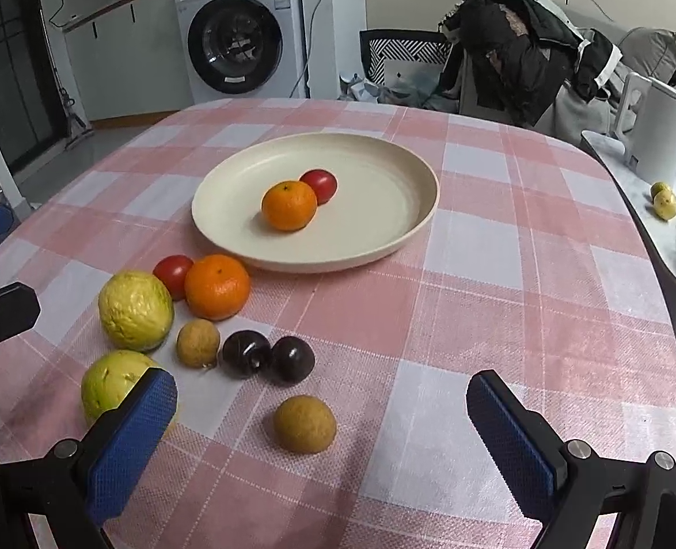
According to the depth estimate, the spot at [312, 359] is 18.1cm from the camera.
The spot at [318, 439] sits 14.3cm from the camera.
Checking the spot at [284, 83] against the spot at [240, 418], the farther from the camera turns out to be the spot at [284, 83].
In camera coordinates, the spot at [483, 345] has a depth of 19.4cm.
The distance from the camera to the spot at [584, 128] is 92.2cm.
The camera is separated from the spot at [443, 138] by 40.4cm.
